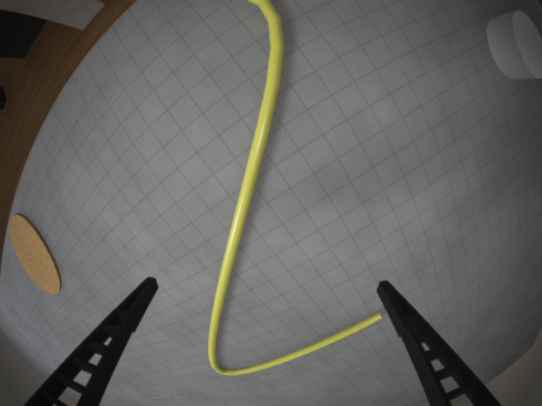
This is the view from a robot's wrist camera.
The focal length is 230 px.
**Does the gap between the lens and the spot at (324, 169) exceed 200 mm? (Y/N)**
N

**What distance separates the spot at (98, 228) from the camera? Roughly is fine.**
139 mm

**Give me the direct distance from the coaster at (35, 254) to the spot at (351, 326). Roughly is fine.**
314 mm

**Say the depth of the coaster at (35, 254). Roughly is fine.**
152 mm

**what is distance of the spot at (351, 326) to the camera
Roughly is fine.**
156 mm

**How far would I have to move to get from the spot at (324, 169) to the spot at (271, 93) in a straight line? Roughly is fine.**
48 mm

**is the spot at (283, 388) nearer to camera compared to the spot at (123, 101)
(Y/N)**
N

